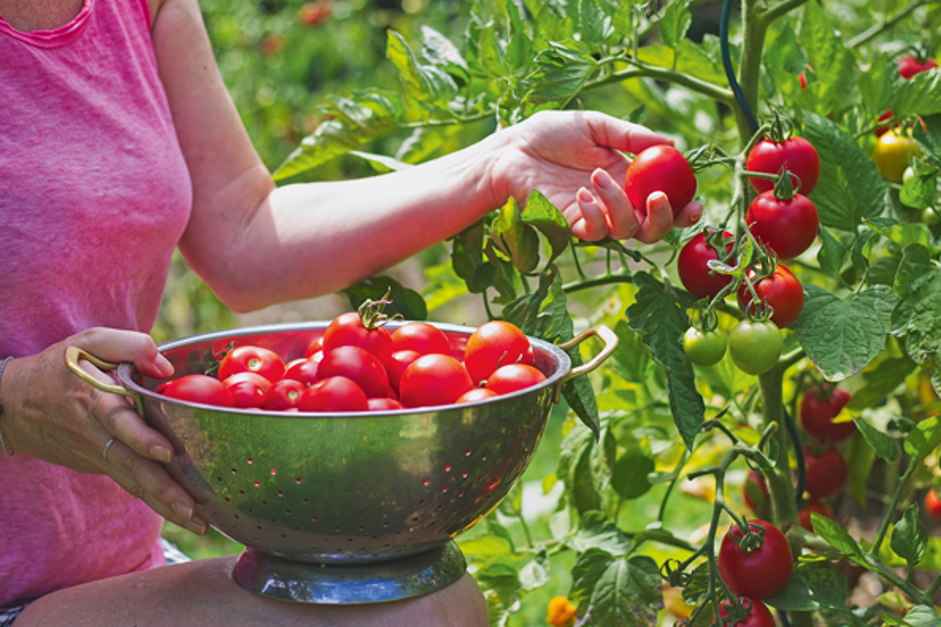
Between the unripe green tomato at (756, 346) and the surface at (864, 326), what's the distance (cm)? That's roughly 7.6 cm.
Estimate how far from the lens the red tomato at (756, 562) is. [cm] 91.2 cm, roughly.
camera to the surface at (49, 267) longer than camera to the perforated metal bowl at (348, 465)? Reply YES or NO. YES
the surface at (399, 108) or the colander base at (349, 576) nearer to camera The colander base at (349, 576) is closer.
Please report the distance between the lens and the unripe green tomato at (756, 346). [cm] I'd say 83.5 cm.
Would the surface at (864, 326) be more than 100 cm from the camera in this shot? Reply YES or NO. NO
